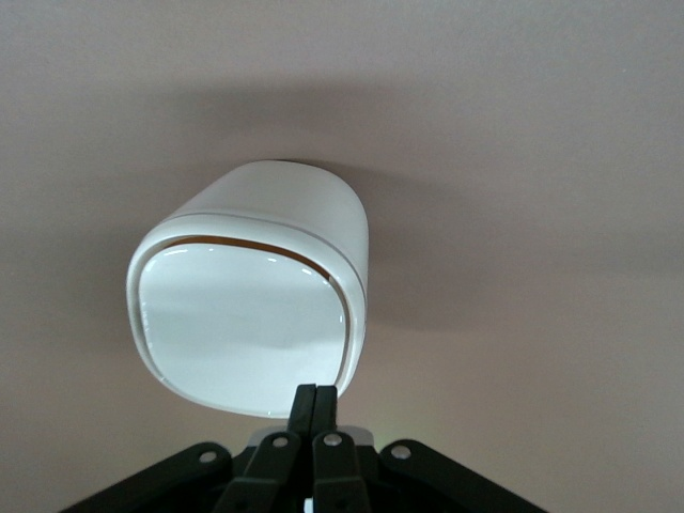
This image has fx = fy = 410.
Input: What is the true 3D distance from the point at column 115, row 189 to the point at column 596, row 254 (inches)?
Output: Approximately 15.7 in.
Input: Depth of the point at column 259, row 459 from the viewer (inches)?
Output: Approximately 4.0 in.
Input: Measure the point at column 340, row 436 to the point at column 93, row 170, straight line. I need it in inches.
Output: Approximately 12.9 in.
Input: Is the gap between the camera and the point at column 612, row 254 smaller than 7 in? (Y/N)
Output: N.
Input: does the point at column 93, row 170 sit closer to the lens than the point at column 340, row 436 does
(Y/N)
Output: N.
